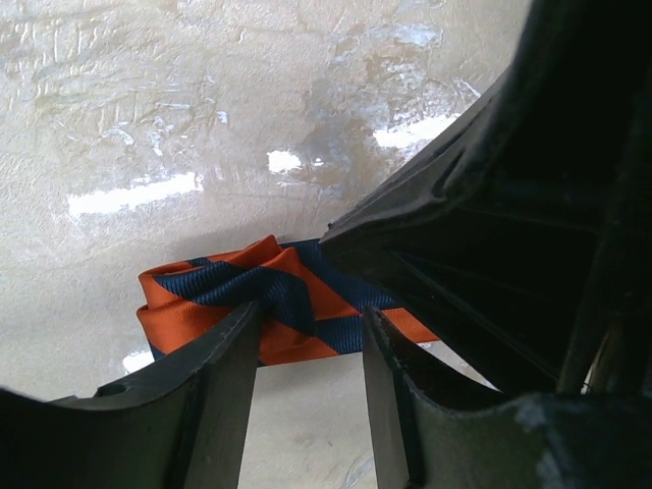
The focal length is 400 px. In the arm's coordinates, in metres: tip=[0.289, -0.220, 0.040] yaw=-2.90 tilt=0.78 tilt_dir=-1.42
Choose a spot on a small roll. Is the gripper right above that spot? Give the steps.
Small roll: pixel (235, 290)
Where the gripper would land: (310, 311)
Gap right in the picture ≈ -0.027 m
Gap up in the picture ≈ 0.009 m
Picture right, in the arm's axes = (cos(yaw), sin(yaw)) = (cos(-2.90), sin(-2.90)) = (-0.971, -0.239)
Picture up, in the arm's axes = (-sin(yaw), cos(yaw)) = (0.239, -0.971)
Move = gap right × picture right + gap up × picture up = -0.027 × (-0.971, -0.239) + 0.009 × (0.239, -0.971) = (0.028, -0.002) m
Goal = tip + move = (0.289, -0.220) + (0.028, -0.002) = (0.317, -0.222) m
Length of the move = √(0.028² + (-0.002)²) = 0.028 m
Lined up (within 0.02 m)? 0.028 ≥ 0.02, so no
